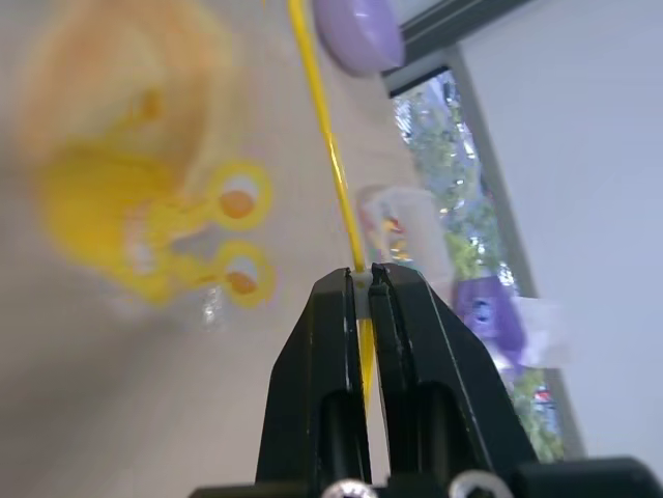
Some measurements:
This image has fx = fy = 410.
In this photo, does the point at 477,40 lie less than 0.4 m from the point the shot was taken from? Return a boolean.
False
how far the point at 50,51 from the point at 118,149
Around 0.044 m.
How far off is the point at 50,51 from whoever took this picture?
Around 0.162 m.
From this vantage point, how far off is the point at 202,335?
Around 0.191 m.
